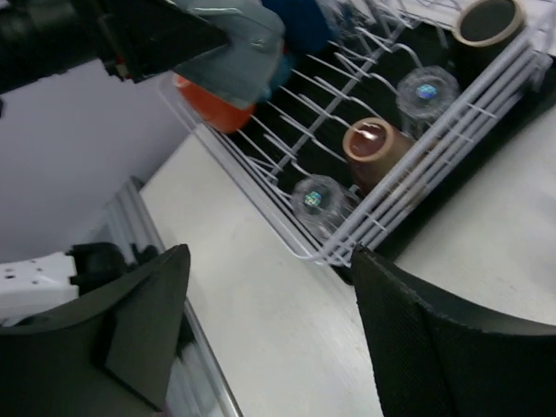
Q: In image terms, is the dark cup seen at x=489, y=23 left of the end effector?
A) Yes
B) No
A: B
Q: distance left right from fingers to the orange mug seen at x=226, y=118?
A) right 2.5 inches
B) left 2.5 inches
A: B
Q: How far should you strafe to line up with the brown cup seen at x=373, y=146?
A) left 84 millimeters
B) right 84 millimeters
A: B
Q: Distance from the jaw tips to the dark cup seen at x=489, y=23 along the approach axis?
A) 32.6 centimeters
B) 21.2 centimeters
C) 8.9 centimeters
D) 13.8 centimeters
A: B
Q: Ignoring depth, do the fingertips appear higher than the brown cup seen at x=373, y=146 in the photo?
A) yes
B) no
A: B
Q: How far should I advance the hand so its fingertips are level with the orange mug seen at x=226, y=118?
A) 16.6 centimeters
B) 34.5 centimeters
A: B
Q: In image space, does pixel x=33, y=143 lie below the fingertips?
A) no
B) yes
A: A
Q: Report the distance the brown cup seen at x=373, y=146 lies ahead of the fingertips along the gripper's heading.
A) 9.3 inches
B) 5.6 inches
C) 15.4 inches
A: B
